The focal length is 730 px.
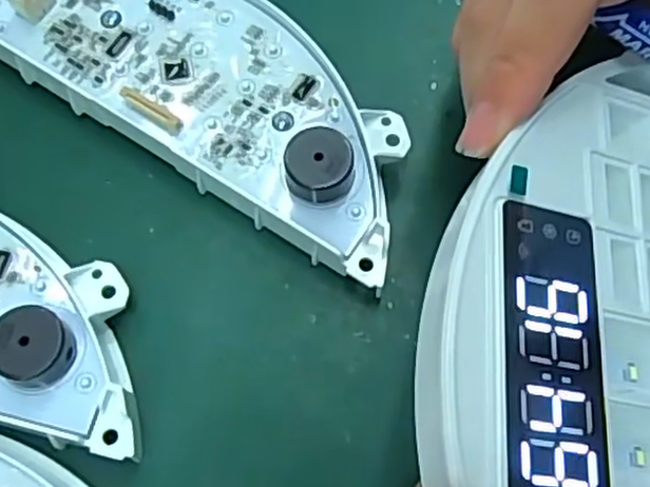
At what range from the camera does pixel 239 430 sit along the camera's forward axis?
0.708 feet

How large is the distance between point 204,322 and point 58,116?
94mm

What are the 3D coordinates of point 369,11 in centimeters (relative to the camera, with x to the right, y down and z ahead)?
(1.7, -8.7, 27.4)

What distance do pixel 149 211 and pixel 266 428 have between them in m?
0.080

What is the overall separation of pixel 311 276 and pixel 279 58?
7.4cm

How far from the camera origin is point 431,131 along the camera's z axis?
0.830 feet

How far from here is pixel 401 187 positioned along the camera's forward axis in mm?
246

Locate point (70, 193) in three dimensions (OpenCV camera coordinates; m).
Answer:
(-0.085, -0.017, 0.243)

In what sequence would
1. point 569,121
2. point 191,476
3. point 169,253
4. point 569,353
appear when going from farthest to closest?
point 169,253
point 191,476
point 569,121
point 569,353

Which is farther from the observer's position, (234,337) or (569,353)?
(234,337)

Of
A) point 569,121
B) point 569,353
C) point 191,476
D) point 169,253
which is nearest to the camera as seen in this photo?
point 569,353

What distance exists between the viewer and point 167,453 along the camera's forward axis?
21.3 cm

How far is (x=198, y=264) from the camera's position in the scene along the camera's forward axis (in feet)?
0.761

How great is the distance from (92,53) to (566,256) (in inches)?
6.70

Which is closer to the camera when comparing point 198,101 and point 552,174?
point 552,174

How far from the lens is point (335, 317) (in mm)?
227

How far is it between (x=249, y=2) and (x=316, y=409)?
138 mm

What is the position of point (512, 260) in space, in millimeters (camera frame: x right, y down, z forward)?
(39, 4, 153)

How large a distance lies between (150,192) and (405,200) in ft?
0.279

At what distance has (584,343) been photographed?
0.498 feet

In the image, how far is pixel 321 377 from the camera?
0.722 feet

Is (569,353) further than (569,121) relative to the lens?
No

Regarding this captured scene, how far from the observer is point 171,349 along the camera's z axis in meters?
0.221
